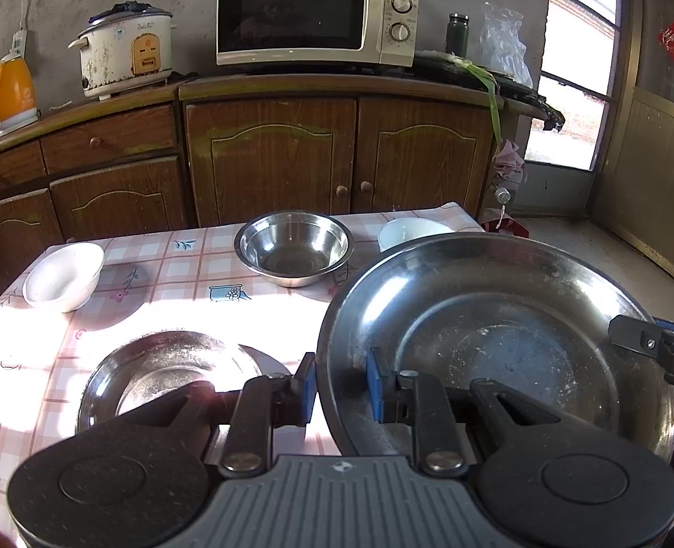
(1) How far off is the white bowl at pixel (64, 278) from the steel bowl at pixel (294, 248)?
Solution: The distance of the steel bowl at pixel (294, 248) from the white bowl at pixel (64, 278) is about 39.8 centimeters.
(2) How far away from the viewer does the pink checked cloth at pixel (172, 285) sit?
Solution: The z-distance from the camera to the pink checked cloth at pixel (172, 285) is 47.0 centimeters.
(3) Estimate the distance between the camera and the steel bowl at pixel (294, 248).
Solution: The z-distance from the camera to the steel bowl at pixel (294, 248) is 53.5 centimeters.
(4) I'd like to know the distance between the pink checked cloth at pixel (172, 285) and the surface at (510, 428).
Solution: The distance of the pink checked cloth at pixel (172, 285) from the surface at (510, 428) is about 49.5 centimeters.
(5) Estimate the camera's range to the microwave at pixel (317, 15).
Solution: Looking through the camera, the microwave at pixel (317, 15) is about 61.3 centimeters away.
(6) Can you measure the large steel plate at pixel (508, 344) to the microwave at pixel (317, 15)?
Solution: The estimated distance from the microwave at pixel (317, 15) to the large steel plate at pixel (508, 344) is 77.2 centimeters.
(7) What's the distance from my viewpoint to the white bowl at pixel (64, 278)?
Solution: From the lens, the white bowl at pixel (64, 278) is about 43.3 centimeters away.
